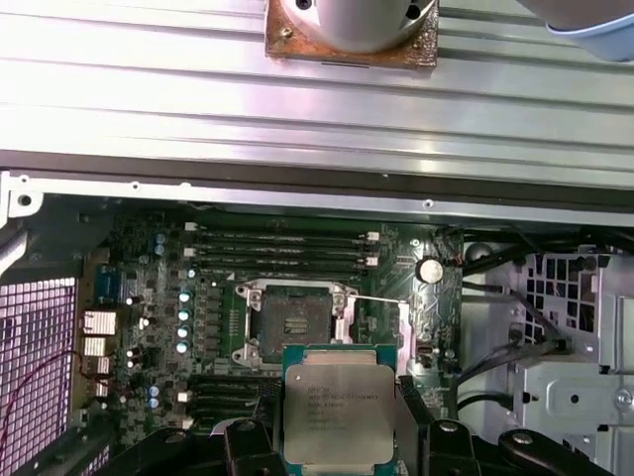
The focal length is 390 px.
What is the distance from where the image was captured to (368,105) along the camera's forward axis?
0.36 m

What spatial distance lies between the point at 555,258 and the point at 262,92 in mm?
289

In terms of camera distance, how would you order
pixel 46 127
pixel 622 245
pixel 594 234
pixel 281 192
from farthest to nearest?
pixel 46 127
pixel 594 234
pixel 622 245
pixel 281 192

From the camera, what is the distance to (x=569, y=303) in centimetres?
29.8

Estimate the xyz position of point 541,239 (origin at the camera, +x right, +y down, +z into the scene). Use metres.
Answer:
(0.201, -0.002, 0.347)

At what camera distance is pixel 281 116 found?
0.36 meters

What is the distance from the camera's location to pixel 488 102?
37.3 centimetres

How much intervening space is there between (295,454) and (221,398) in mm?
193

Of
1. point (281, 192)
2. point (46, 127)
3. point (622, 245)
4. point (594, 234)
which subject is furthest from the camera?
point (46, 127)

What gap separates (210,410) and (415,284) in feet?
0.66

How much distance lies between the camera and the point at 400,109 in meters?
0.37

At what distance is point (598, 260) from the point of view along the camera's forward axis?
0.27 metres

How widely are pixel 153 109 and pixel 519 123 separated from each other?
13.47 inches

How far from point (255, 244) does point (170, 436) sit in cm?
23.3

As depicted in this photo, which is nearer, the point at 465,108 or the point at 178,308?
the point at 178,308

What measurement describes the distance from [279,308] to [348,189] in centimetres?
17.0

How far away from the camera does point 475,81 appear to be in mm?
373

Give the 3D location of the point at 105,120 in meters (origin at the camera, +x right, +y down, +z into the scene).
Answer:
(-0.187, -0.108, 0.347)

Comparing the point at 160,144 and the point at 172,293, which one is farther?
the point at 160,144

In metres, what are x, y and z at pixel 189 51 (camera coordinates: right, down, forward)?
(-0.114, -0.173, 0.354)

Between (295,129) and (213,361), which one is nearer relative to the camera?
(213,361)

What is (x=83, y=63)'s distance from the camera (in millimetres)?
348

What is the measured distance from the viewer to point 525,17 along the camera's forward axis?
0.37m
